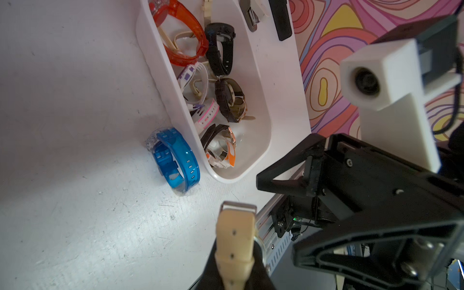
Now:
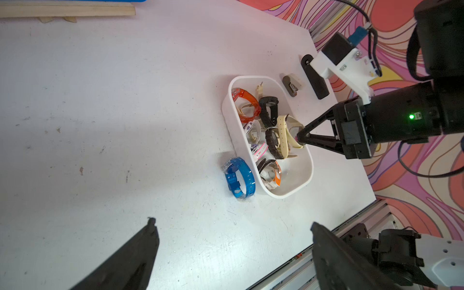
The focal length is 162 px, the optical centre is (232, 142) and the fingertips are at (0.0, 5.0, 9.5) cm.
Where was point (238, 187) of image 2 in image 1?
[174, 170]
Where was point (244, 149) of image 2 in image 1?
[180, 113]
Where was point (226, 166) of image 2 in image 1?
[151, 143]
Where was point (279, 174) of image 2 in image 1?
[234, 146]
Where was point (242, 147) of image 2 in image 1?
[176, 111]
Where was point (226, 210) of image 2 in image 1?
[158, 204]
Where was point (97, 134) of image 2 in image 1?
out of view
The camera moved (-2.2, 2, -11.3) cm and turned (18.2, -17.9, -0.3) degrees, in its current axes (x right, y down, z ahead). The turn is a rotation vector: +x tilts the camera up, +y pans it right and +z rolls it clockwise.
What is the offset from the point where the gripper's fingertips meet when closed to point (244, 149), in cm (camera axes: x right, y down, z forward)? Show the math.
In image 1: (180, 113)
Lens distortion: small, but non-square pixels can throw off triangulation
Estimated depth ≈ 31.4 cm
Right of the camera ≈ 2.4 cm
Down from the camera ≈ 1.2 cm
Offset = (right, down, depth) − fingertips = (2.4, 1.2, 31.4) − (0.0, 5.0, 9.5) = (2.4, -3.8, 21.9) cm
Between the fingers? no
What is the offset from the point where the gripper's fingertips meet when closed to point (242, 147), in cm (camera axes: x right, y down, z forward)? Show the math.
In image 1: (176, 111)
Lens distortion: small, but non-square pixels can throw off triangulation
Estimated depth ≈ 32.0 cm
Right of the camera = (x − centre x) × depth ÷ focal length = (242 − 232) × 32.0 ÷ 162 = 2.0 cm
Down from the camera = (y − centre y) × depth ÷ focal length = (147 − 142) × 32.0 ÷ 162 = 1.0 cm
Offset = (right, down, depth) − fingertips = (2.0, 1.0, 32.0) − (0.0, 5.0, 9.5) = (2.0, -4.0, 22.5) cm
Between the fingers? no
